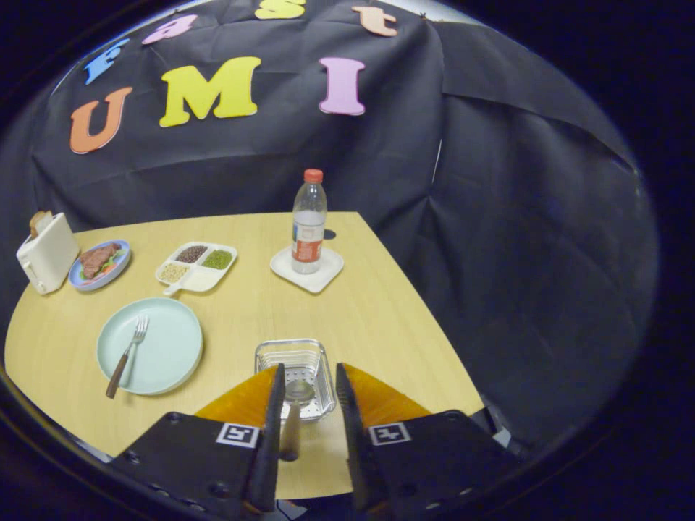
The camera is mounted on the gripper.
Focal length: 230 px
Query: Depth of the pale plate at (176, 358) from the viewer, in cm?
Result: 24.4 cm
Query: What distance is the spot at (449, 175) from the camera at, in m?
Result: 0.797 m
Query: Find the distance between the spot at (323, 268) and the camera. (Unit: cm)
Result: 49.6 cm
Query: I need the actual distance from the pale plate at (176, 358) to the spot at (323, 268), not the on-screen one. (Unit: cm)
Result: 35.2 cm
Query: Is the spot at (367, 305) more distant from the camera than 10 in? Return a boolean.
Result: True
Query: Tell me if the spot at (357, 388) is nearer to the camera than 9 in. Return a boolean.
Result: True
